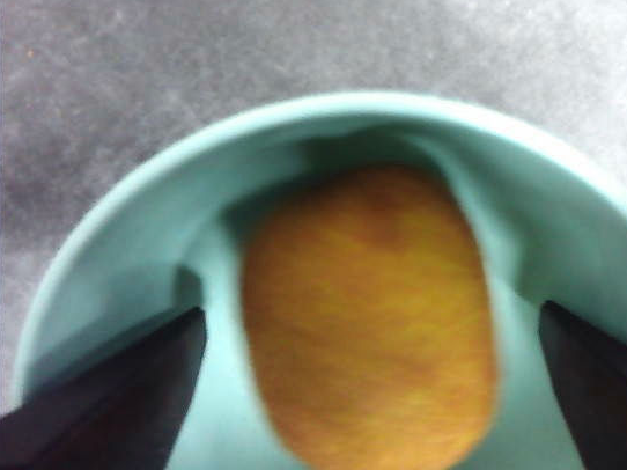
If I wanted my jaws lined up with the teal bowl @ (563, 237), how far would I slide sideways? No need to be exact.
right by 4 centimetres

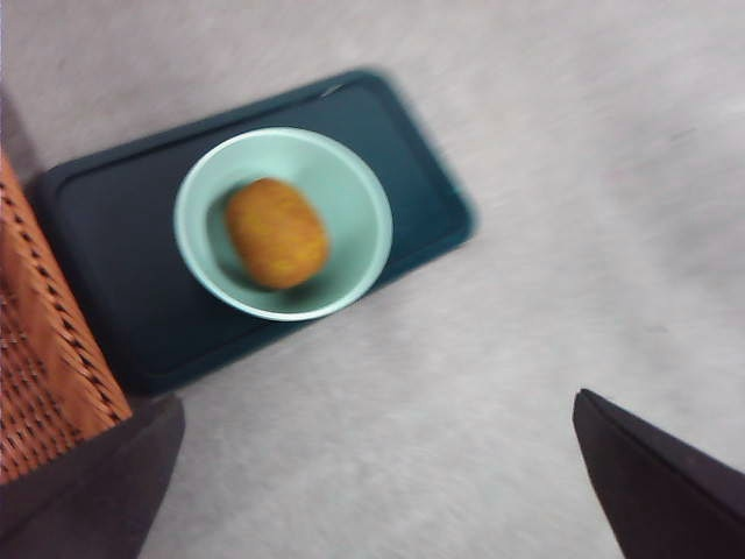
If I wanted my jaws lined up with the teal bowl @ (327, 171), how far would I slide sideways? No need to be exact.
left by 4 centimetres

